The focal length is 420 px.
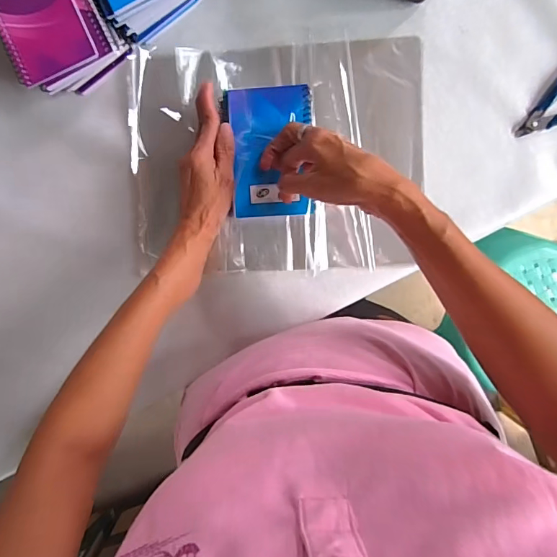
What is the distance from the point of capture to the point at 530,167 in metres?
0.508

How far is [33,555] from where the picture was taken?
0.230 meters

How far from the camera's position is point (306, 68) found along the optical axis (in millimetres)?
476

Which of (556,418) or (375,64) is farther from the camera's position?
(375,64)

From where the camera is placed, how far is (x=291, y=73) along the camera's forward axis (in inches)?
18.67

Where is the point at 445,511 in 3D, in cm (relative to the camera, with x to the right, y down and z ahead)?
(6.9, 9.9, 20.0)

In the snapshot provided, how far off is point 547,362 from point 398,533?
185 millimetres

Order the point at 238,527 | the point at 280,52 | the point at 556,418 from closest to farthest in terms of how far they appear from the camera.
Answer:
the point at 238,527
the point at 556,418
the point at 280,52

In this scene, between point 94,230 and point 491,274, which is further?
point 94,230

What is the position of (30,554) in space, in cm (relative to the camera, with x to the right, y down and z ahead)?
(-13.8, 15.1, 23.0)

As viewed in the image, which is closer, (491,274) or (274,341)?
(491,274)

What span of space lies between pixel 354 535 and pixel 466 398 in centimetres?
22.0

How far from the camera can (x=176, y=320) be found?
0.494m

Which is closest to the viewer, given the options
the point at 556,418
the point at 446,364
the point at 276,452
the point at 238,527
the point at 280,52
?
the point at 238,527

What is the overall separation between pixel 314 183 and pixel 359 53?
21.7cm

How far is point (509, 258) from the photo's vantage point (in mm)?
774

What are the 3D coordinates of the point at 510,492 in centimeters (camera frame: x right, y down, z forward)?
(9.7, 9.0, 20.2)

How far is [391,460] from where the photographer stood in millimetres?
231

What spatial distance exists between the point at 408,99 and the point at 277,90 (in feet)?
0.517

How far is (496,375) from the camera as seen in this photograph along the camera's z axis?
0.348 metres

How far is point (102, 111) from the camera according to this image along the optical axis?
1.545 ft

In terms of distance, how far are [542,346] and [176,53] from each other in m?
0.445
